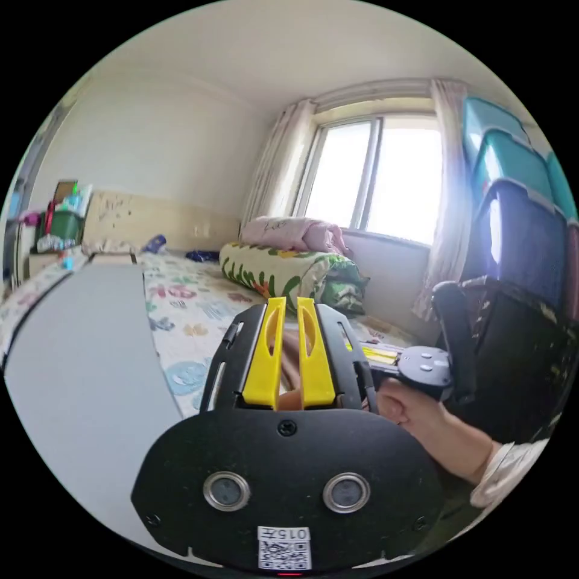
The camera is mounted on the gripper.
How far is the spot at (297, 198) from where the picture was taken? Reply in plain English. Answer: Somewhere near 212 centimetres.
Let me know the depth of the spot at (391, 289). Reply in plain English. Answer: It's roughly 116 centimetres from the lens.
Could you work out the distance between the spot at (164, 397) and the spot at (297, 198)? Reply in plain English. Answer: Roughly 245 centimetres in a straight line.
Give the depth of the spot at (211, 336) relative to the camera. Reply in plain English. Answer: I'd estimate 49 centimetres.
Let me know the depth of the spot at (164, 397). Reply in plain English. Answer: 23 centimetres, roughly.
